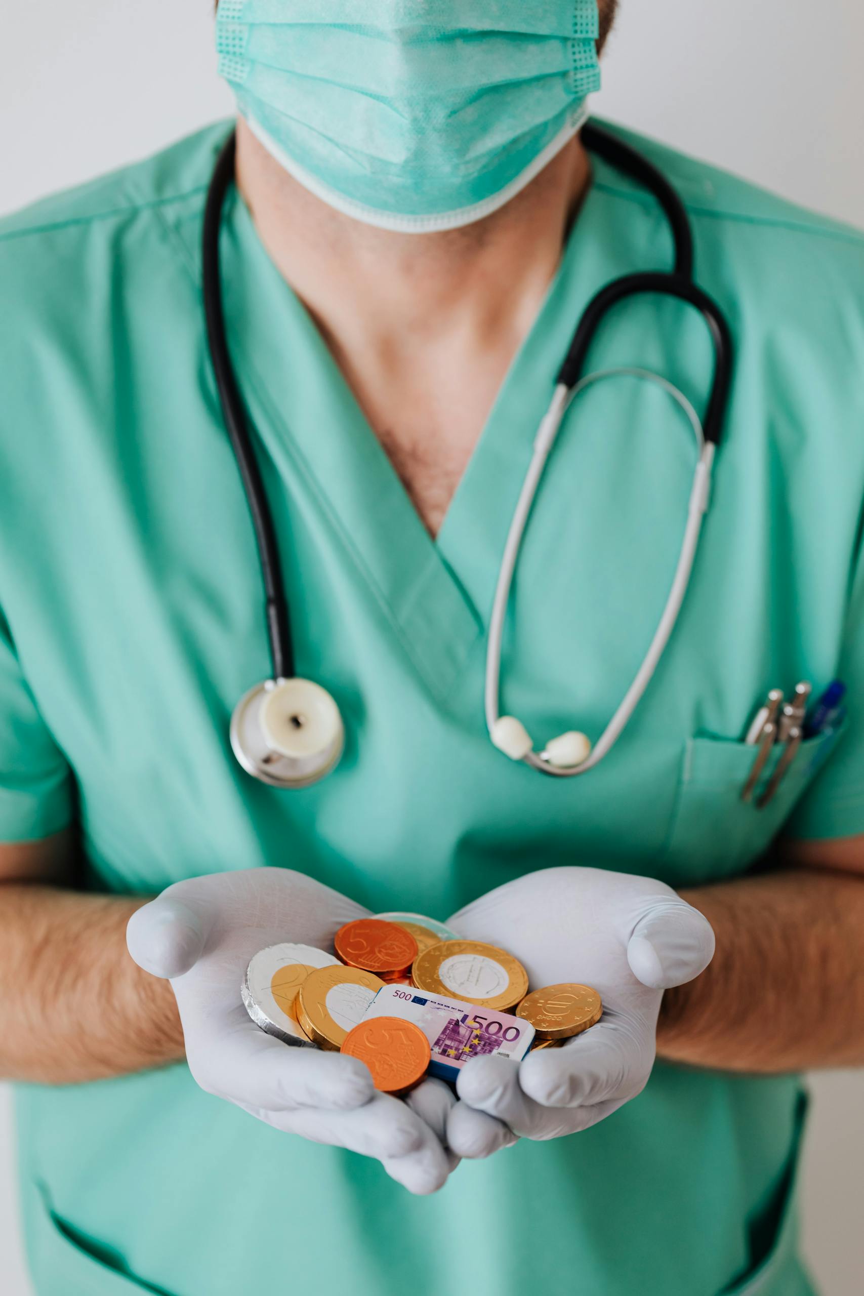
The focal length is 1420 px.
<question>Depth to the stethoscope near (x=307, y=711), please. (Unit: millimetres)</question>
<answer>557 millimetres.</answer>
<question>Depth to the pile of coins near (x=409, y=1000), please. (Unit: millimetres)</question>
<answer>498 millimetres.</answer>
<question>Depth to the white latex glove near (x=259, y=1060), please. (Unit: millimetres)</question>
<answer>440 millimetres.</answer>
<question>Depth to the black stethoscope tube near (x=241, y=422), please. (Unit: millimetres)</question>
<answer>577 millimetres.</answer>
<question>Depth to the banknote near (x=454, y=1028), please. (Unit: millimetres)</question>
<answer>487 millimetres.</answer>
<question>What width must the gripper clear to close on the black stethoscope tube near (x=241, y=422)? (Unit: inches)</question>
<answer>0.3 inches.</answer>
